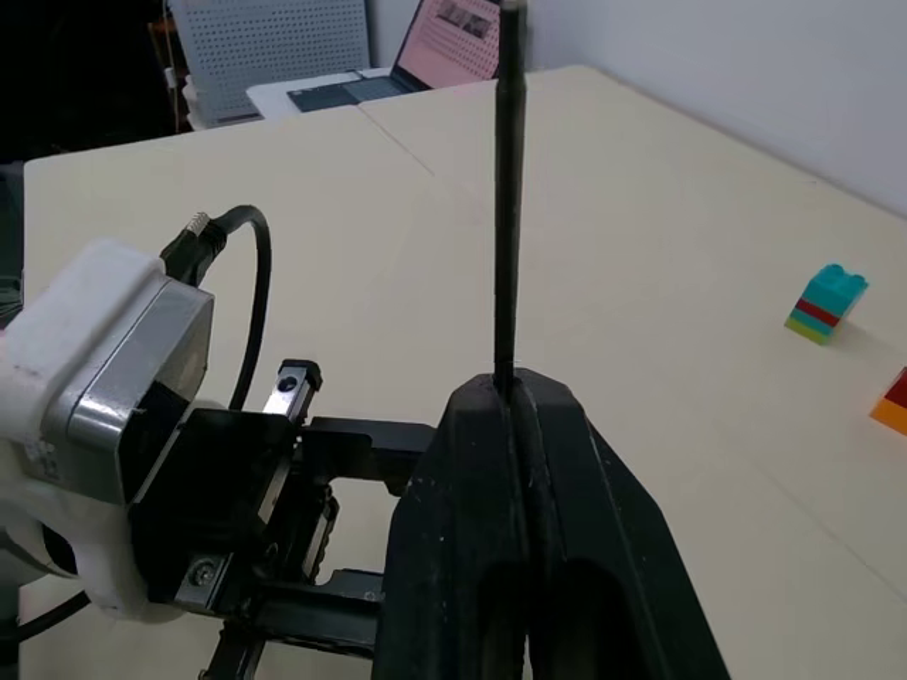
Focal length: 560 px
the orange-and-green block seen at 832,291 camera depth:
15.2 inches.
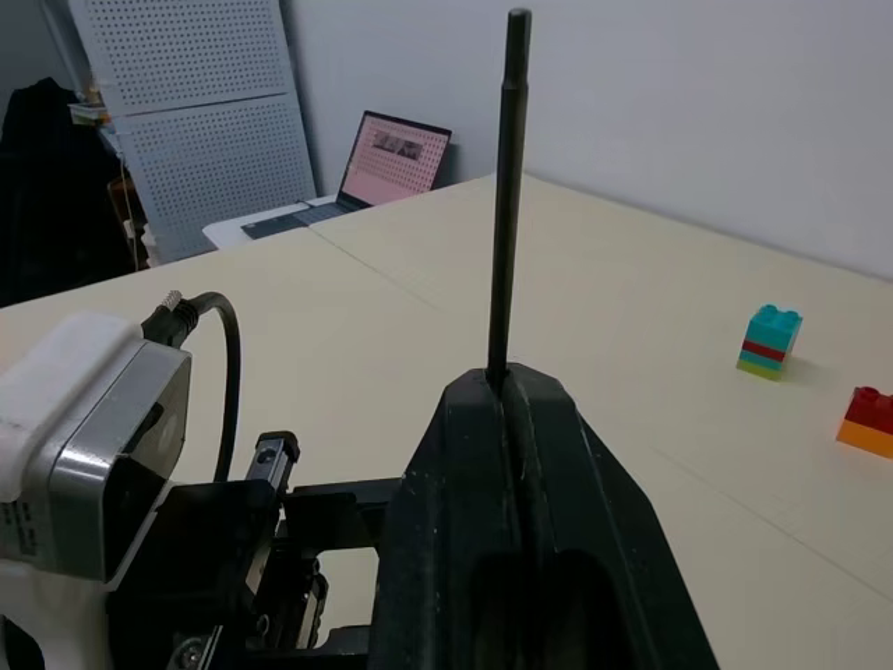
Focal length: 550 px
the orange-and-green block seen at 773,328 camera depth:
16.1 inches.
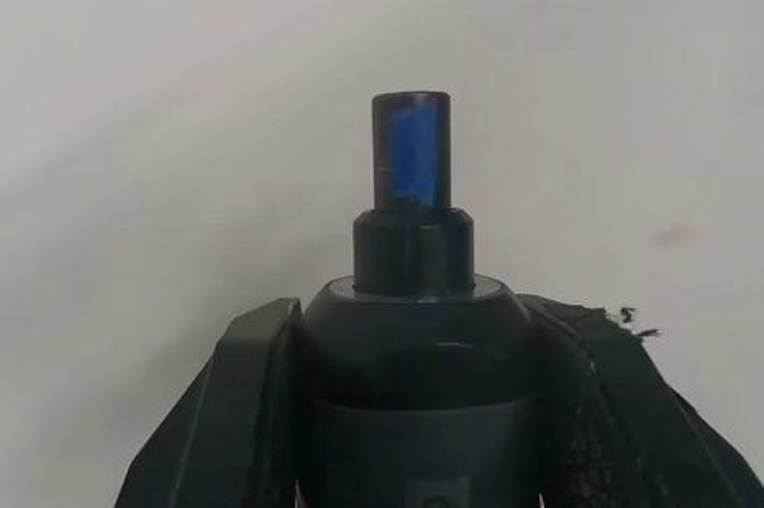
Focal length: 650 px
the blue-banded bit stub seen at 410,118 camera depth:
3.1 inches.
